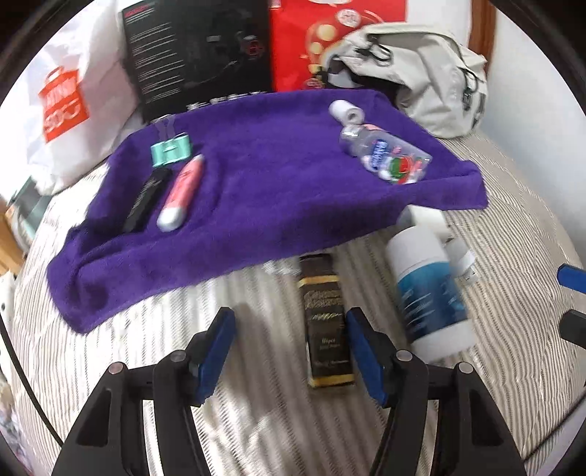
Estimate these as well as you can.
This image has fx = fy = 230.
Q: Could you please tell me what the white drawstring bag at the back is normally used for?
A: Carrying or storing belongings
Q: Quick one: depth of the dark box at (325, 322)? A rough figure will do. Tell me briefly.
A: 4 inches.
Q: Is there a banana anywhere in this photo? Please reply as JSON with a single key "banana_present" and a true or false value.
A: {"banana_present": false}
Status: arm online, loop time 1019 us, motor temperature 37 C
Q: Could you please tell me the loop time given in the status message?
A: 1019 us
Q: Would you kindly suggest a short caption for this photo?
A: Gripper reaching over a cluttered striped cloth
